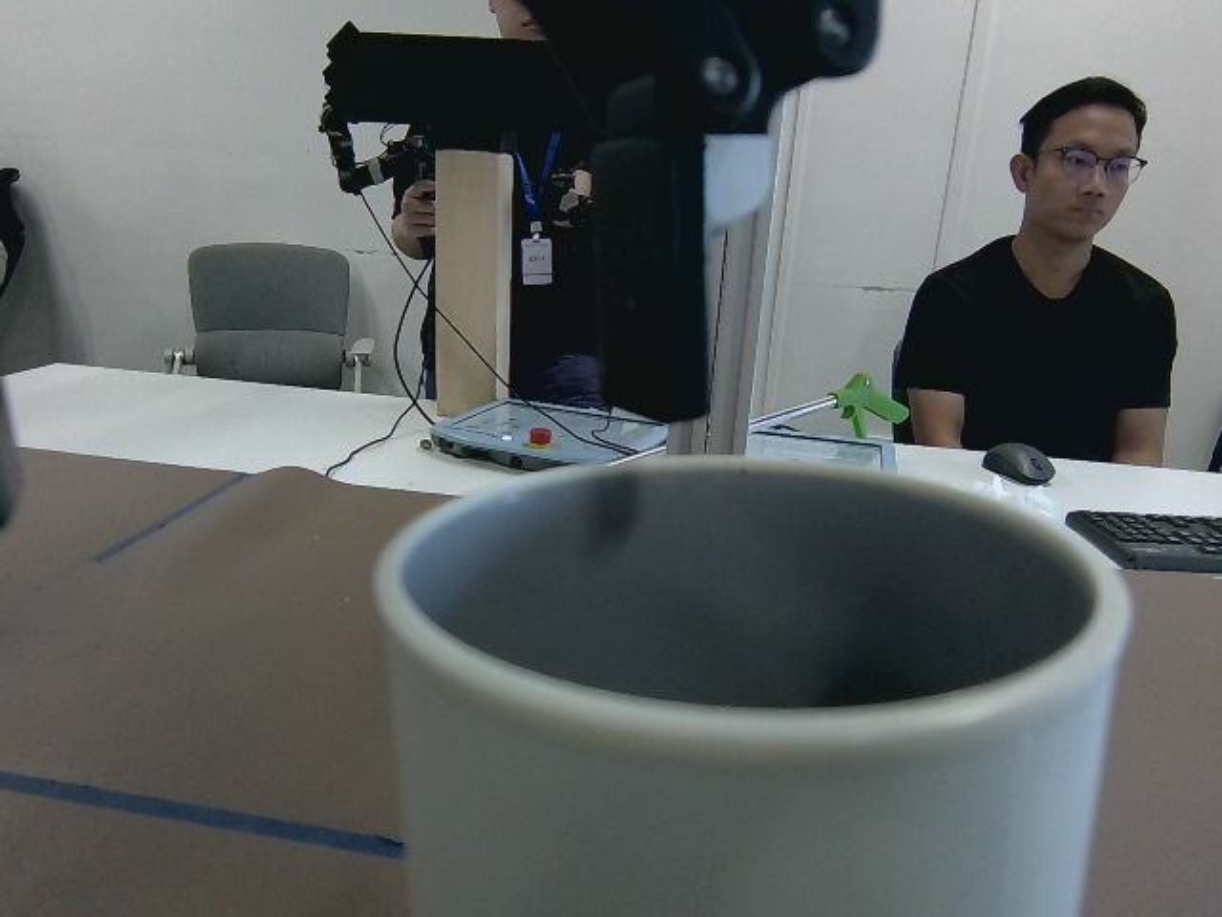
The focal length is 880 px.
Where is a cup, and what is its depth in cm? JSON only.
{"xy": [697, 686], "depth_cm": 13.7}
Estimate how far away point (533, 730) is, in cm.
8.0
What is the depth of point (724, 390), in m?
0.66
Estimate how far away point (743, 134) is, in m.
0.17
